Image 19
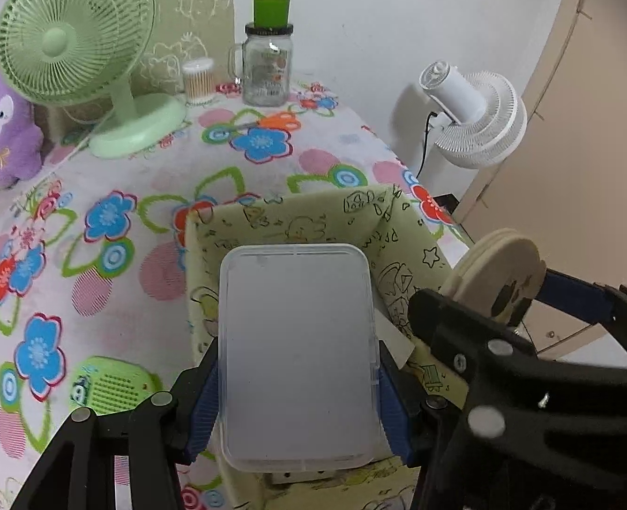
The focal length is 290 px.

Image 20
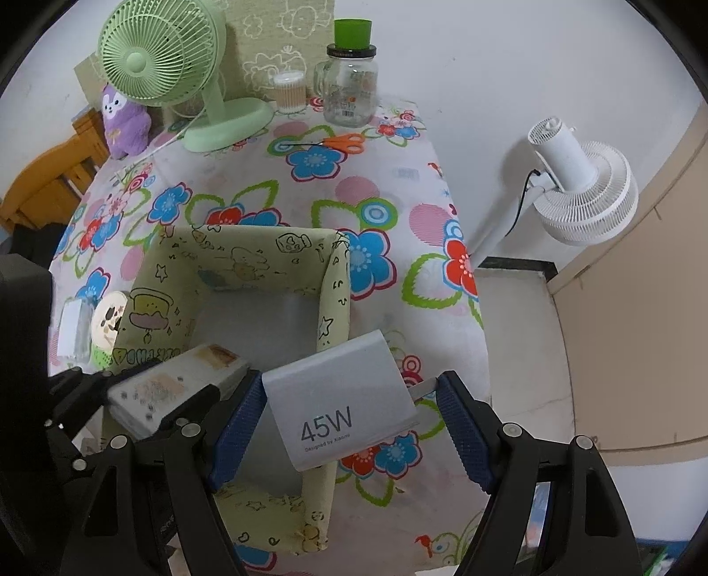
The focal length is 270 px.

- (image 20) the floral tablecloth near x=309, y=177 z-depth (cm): 32.9
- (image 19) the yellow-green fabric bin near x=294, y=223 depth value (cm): 20.0
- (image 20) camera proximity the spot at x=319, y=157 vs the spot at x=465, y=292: spot at x=465, y=292
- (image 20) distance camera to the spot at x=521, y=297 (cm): 109.3
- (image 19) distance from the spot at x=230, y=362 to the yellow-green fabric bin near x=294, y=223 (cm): 12.4
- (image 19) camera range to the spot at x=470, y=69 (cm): 68.2
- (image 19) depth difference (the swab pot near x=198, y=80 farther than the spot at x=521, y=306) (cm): 27.3
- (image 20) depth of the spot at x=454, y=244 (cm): 29.6
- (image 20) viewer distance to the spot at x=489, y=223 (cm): 82.3
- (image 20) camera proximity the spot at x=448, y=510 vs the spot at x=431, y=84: spot at x=448, y=510
